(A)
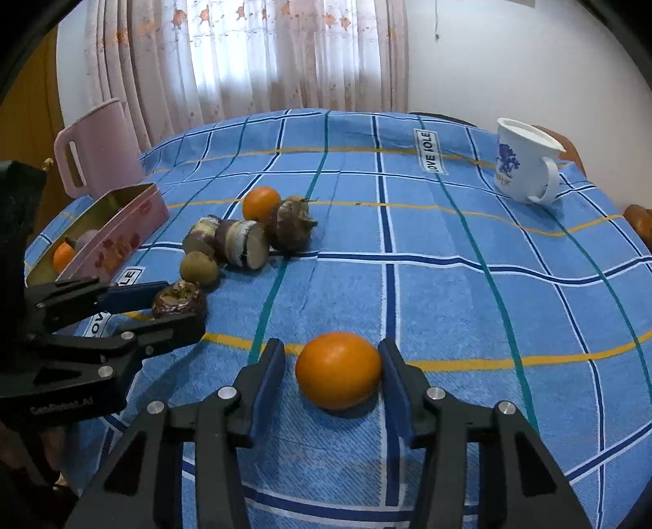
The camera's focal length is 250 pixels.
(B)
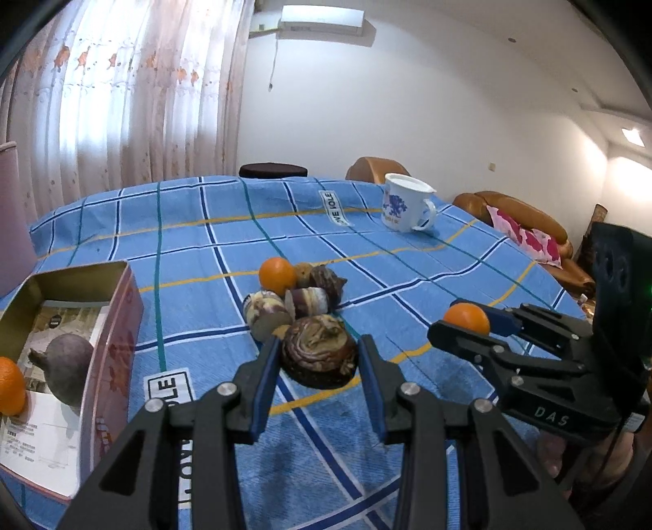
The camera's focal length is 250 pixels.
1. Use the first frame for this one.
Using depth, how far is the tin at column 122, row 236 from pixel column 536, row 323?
14.5in
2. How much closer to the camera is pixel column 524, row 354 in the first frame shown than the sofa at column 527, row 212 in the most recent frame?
73.5in
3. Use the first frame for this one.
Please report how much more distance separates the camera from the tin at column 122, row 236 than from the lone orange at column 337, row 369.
3.9in
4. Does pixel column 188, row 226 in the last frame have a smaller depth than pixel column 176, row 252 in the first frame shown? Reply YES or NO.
NO
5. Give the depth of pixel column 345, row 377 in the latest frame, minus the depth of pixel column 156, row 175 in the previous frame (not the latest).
-11.1in
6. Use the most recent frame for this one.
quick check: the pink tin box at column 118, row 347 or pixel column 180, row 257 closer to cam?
The pink tin box at column 118, row 347
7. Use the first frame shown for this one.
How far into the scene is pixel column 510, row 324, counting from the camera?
4.9in
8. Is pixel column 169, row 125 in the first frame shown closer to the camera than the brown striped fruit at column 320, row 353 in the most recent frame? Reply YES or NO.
NO
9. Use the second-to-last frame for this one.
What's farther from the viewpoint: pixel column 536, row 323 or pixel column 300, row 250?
Pixel column 300, row 250
